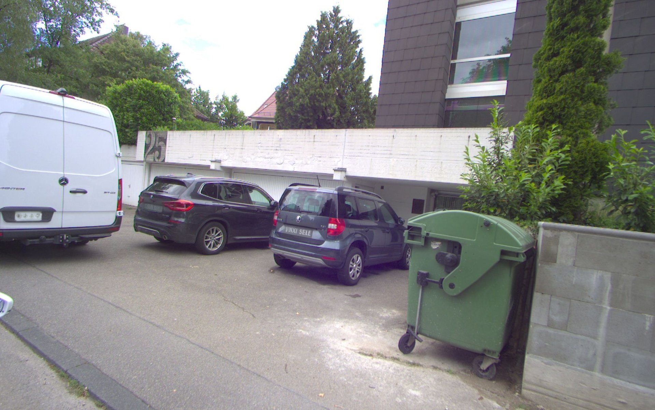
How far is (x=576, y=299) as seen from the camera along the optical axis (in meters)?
2.65

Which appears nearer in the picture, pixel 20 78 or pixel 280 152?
pixel 280 152

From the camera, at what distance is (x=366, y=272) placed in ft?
23.8

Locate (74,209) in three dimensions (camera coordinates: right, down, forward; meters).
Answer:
(-4.12, -0.06, 5.44)

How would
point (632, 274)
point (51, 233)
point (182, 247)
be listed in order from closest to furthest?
1. point (632, 274)
2. point (51, 233)
3. point (182, 247)

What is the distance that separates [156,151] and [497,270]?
598 inches

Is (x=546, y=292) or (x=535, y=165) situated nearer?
(x=546, y=292)

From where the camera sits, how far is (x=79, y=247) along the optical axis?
6.73 m

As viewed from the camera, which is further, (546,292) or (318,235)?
(318,235)

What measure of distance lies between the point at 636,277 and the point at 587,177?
7.04ft

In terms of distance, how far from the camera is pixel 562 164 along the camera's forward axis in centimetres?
429

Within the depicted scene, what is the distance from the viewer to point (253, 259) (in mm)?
7301

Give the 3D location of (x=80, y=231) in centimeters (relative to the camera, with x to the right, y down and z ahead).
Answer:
(-406, 27, 550)

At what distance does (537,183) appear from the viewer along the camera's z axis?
4163mm

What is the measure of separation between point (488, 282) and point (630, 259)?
38.7 inches

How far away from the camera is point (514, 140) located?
4.50 m

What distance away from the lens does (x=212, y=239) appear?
7.27 metres

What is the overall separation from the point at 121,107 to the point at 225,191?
40.3 feet

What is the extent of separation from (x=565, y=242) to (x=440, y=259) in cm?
98

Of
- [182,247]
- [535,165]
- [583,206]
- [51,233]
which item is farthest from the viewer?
[182,247]

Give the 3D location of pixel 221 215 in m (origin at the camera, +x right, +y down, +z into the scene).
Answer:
(-2.32, 0.04, 7.30)

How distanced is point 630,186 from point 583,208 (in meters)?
0.60

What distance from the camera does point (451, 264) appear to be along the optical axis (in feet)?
10.1
